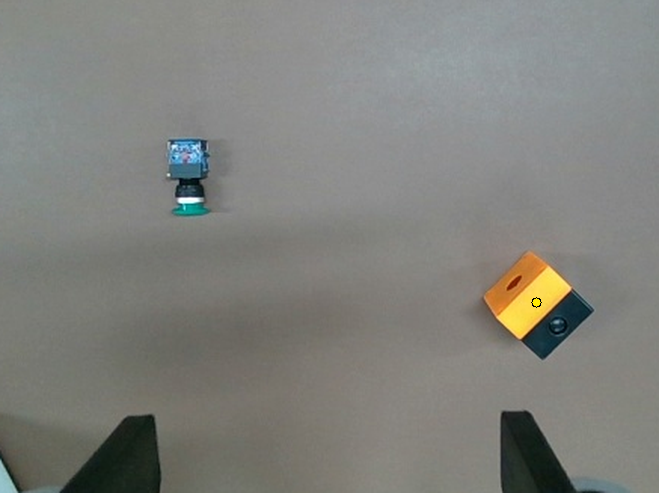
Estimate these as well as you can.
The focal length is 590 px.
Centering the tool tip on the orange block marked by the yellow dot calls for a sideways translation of 175 millimeters right.
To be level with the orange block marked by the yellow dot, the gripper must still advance 388 millimeters.
